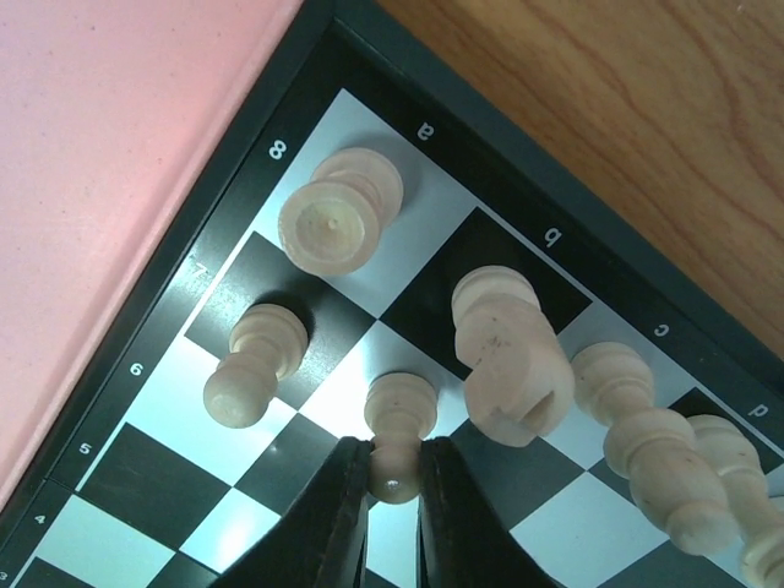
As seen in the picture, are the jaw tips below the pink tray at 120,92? yes
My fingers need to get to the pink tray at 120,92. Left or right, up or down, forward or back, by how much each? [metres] left 0.060 m / up 0.066 m / forward 0.038 m
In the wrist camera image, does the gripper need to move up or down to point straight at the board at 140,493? down
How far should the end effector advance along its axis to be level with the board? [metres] about 0.020 m
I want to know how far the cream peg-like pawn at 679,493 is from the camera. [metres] about 0.068 m
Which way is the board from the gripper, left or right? left
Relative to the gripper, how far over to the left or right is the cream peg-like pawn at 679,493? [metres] right 0.041 m
